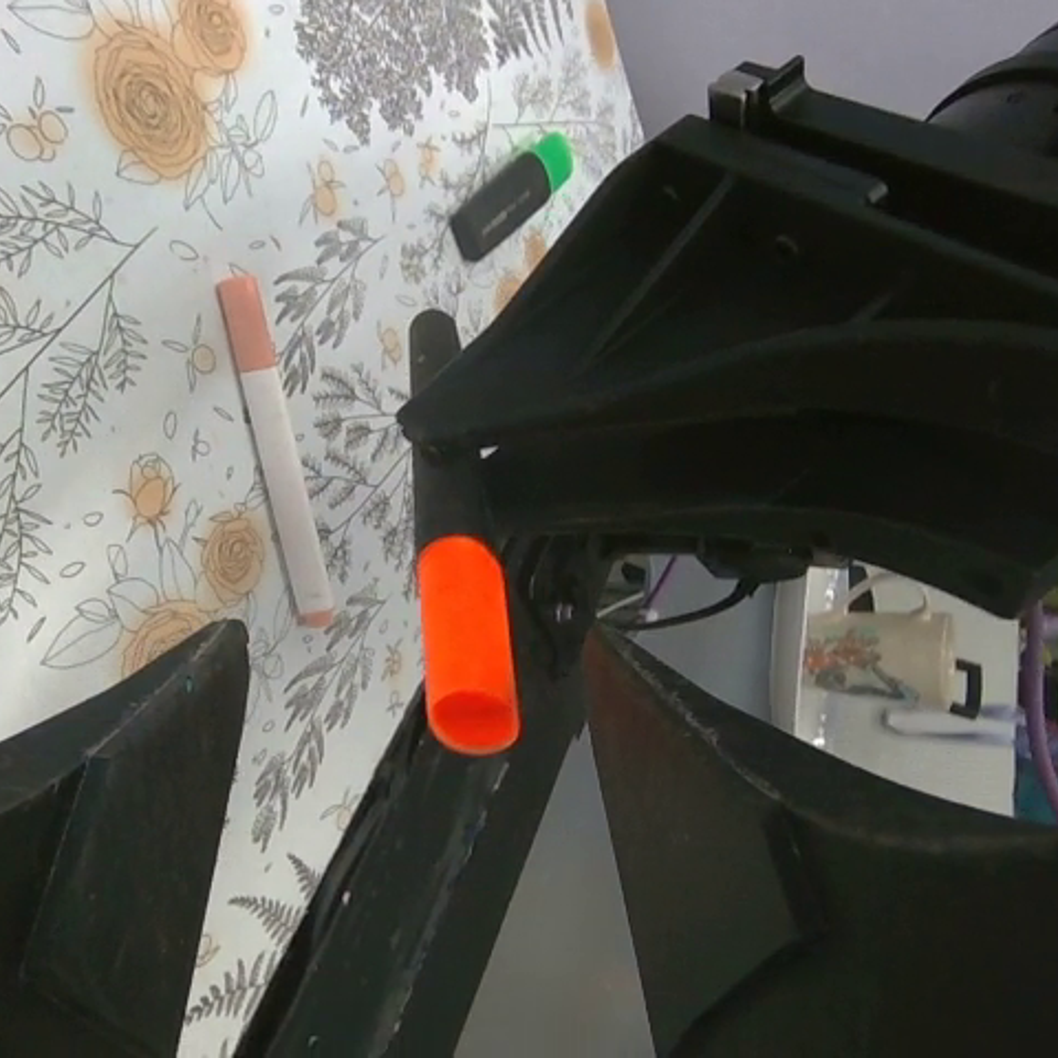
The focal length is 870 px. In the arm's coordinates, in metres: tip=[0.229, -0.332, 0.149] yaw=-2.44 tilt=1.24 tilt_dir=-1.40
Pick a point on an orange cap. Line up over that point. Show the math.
Orange cap: at (470, 677)
Where the gripper would land: (7, 626)
Gap right in the picture ≈ 0.005 m
Gap up in the picture ≈ -0.007 m
Picture right, in the arm's axes = (cos(yaw), sin(yaw)) = (cos(-2.44), sin(-2.44)) = (-0.764, -0.645)
Picture up, in the arm's axes = (-sin(yaw), cos(yaw)) = (0.645, -0.764)
Move = gap right · picture right + gap up · picture up = 0.005 · (-0.764, -0.645) + (-0.007) · (0.645, -0.764) = (-0.008, 0.002) m
New position = tip + move = (0.229, -0.332) + (-0.008, 0.002) = (0.221, -0.330) m
Distance to move = √((-0.008)² + 0.002²) = 0.008 m
Lined up already (within 0.02 m)? 0.008 < 0.02, so yes
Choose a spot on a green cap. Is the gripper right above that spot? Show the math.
Green cap: at (554, 148)
Where the gripper would land: (7, 626)
Gap right in the picture ≈ 0.262 m
Gap up in the picture ≈ 0.237 m
Picture right, in the arm's axes = (cos(yaw), sin(yaw)) = (cos(-2.44), sin(-2.44)) = (-0.764, -0.645)
Picture up, in the arm's axes = (-sin(yaw), cos(yaw)) = (0.645, -0.764)
Move = gap right · picture right + gap up · picture up = 0.262 · (-0.764, -0.645) + 0.237 · (0.645, -0.764) = (-0.047, -0.350) m
New position = tip + move = (0.229, -0.332) + (-0.047, -0.350) = (0.182, -0.682) m
Distance to move = √((-0.047)² + (-0.350)²) = 0.353 m
Lined up (within 0.02 m)? 0.353 ≥ 0.02, so no
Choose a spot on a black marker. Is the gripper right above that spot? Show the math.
Black marker: at (505, 203)
Where the gripper would land: (7, 626)
Gap right in the picture ≈ 0.219 m
Gap up in the picture ≈ 0.193 m
Picture right, in the arm's axes = (cos(yaw), sin(yaw)) = (cos(-2.44), sin(-2.44)) = (-0.764, -0.645)
Picture up, in the arm's axes = (-sin(yaw), cos(yaw)) = (0.645, -0.764)
Move = gap right · picture right + gap up · picture up = 0.219 · (-0.764, -0.645) + 0.193 · (0.645, -0.764) = (-0.043, -0.289) m
New position = tip + move = (0.229, -0.332) + (-0.043, -0.289) = (0.186, -0.621) m
Distance to move = √((-0.043)² + (-0.289)²) = 0.292 m
Lined up (within 0.02 m)? 0.292 ≥ 0.02, so no
